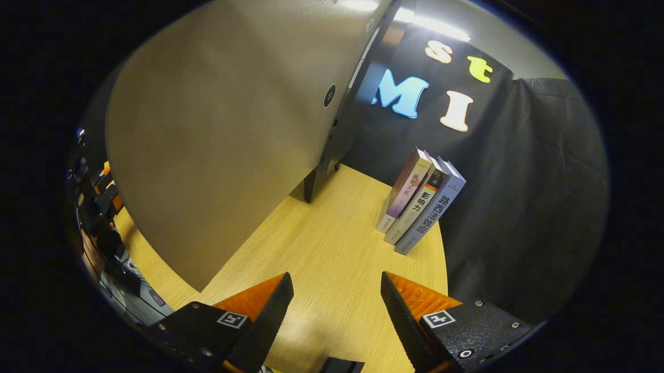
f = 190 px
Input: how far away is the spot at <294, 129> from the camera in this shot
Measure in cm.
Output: ~19.2 centimetres
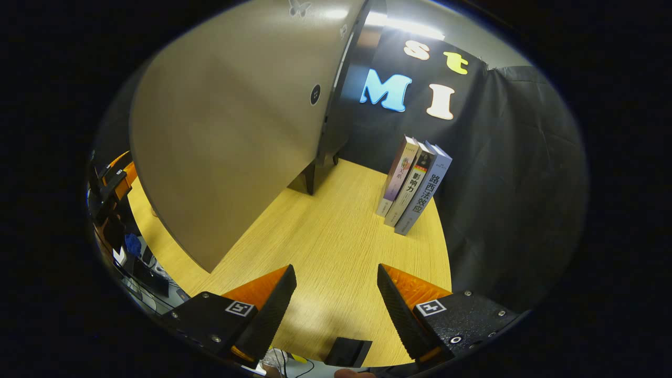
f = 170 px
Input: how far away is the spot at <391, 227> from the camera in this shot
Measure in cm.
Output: ~40.7 centimetres
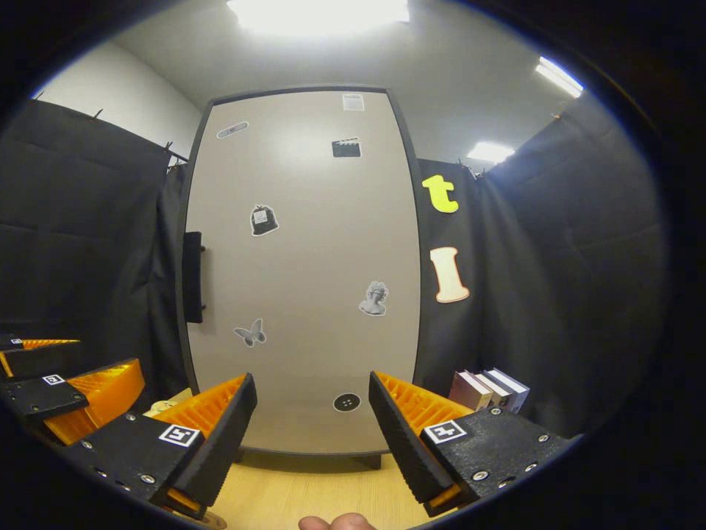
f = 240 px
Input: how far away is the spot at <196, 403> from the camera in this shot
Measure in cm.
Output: ~8.3 centimetres
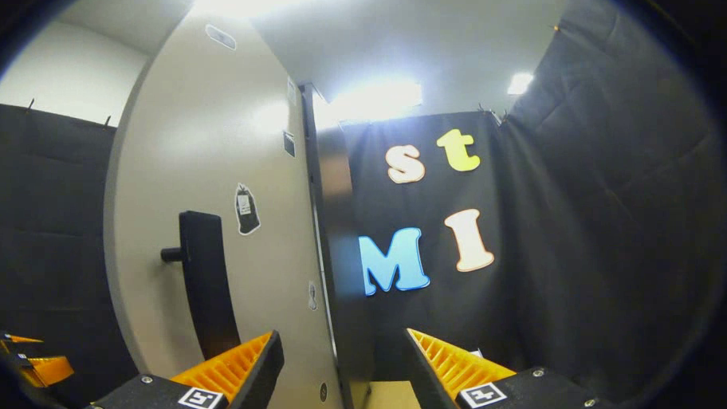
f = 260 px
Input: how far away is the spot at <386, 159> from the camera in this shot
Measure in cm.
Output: ~127.3 centimetres
